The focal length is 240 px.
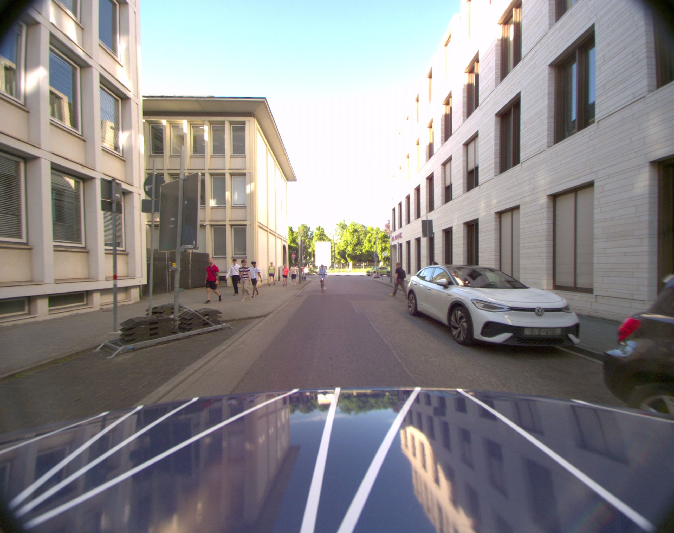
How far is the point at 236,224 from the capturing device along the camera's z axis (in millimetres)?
15108

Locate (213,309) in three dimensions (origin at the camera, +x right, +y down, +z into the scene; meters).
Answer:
(-4.63, 1.50, 8.81)

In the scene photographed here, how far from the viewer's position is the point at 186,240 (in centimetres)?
480

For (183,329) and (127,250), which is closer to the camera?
(183,329)

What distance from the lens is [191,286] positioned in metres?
13.2

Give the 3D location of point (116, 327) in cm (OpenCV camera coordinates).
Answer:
(-568, 148, 607)

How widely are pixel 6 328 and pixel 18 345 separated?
1191 mm

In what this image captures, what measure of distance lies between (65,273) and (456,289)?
9.94 m

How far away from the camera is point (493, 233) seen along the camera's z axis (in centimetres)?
1001

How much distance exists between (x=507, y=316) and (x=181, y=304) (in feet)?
35.2

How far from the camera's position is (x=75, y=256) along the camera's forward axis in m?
6.57

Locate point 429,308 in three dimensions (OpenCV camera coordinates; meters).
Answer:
(2.28, 0.97, 5.90)

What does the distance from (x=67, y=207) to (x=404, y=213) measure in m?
20.9

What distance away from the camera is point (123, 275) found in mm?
8083

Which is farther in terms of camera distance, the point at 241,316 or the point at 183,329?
the point at 241,316

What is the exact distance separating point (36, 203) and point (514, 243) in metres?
14.4

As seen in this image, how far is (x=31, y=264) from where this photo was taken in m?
5.58

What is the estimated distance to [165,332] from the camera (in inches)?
187

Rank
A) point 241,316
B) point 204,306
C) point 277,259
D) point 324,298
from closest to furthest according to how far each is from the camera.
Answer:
point 241,316 < point 204,306 < point 324,298 < point 277,259

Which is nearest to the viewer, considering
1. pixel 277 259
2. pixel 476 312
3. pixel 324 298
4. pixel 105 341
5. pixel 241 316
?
pixel 476 312

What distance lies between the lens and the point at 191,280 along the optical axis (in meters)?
13.2

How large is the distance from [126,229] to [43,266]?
2.80 m

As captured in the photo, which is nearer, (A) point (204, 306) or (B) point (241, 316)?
(B) point (241, 316)
